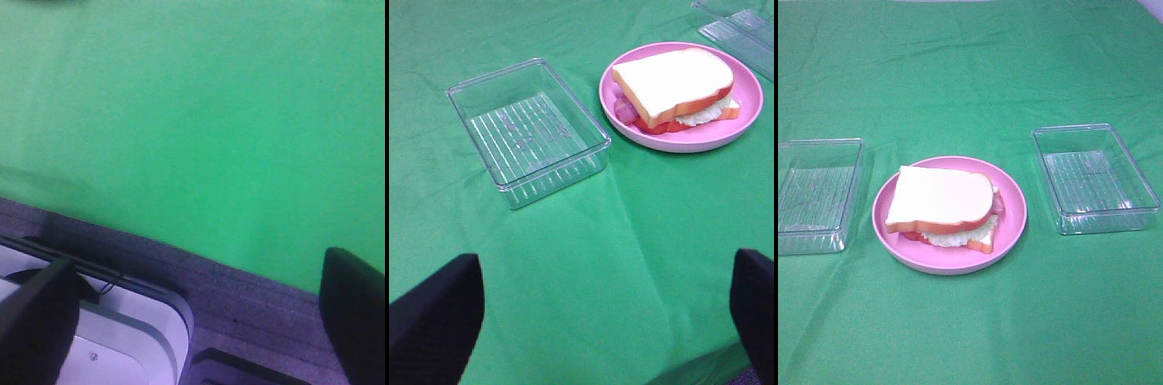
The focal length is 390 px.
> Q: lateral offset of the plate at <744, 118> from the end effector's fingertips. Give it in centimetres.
18.3 right
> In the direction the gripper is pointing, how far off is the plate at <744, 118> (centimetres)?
39.4
